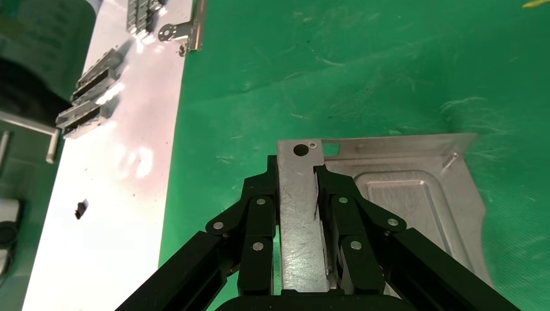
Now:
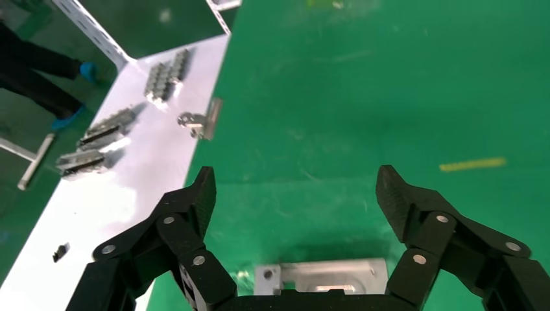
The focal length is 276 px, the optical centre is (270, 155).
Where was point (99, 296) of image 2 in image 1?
on the gripper
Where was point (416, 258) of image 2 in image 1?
on the gripper
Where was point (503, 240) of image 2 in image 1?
on the gripper
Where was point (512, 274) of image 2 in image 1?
on the gripper
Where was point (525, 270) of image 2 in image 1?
on the gripper
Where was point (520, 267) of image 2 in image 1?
on the gripper
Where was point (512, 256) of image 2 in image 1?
on the gripper
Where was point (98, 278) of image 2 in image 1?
on the gripper
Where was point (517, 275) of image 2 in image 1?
on the gripper
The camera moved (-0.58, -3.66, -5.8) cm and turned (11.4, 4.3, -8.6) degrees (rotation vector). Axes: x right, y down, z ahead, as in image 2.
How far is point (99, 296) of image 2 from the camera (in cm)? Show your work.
Match in image 1: it moves with the camera, so can't triangulate
Estimated depth ≈ 7.9 cm
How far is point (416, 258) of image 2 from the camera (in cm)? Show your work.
Match in image 1: it moves with the camera, so can't triangulate
Estimated depth ≈ 8.7 cm
